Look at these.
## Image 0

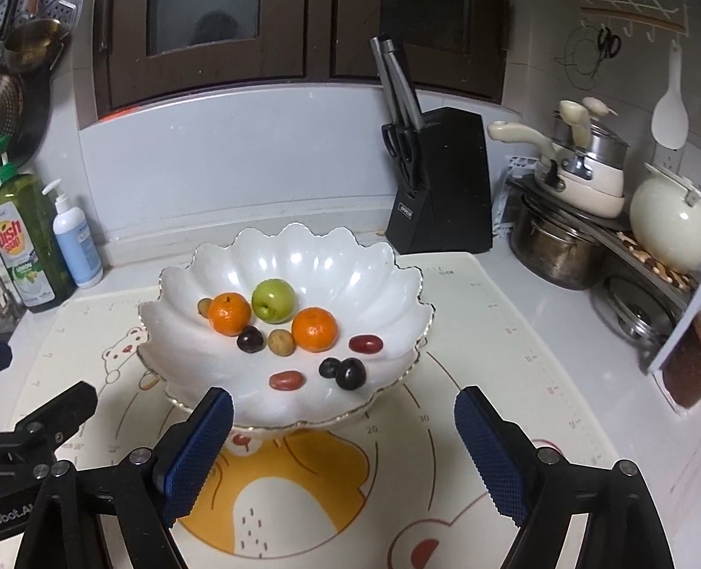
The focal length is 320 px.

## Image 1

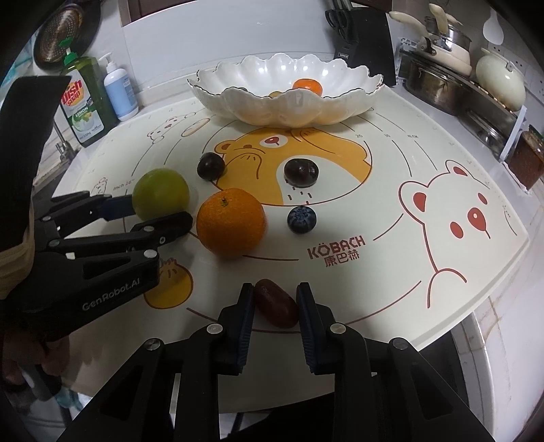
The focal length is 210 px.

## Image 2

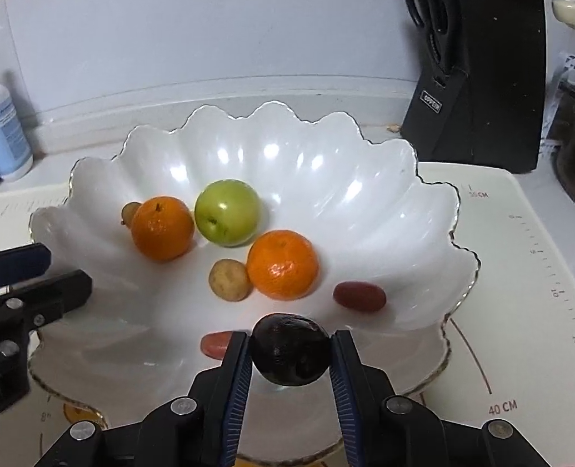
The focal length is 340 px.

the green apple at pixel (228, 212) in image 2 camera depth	22.8 cm
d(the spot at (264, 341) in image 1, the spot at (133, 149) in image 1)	32.1 cm
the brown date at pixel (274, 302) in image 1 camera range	10.9 cm
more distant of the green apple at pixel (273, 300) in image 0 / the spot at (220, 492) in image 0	the green apple at pixel (273, 300) in image 0
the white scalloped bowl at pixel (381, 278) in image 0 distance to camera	36.2 cm
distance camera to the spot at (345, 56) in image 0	43.1 cm
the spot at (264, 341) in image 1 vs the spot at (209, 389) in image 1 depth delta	6.8 cm
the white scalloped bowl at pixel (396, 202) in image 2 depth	24.3 cm
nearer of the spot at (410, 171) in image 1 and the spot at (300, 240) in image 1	the spot at (300, 240) in image 1
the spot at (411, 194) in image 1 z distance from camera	17.6 cm
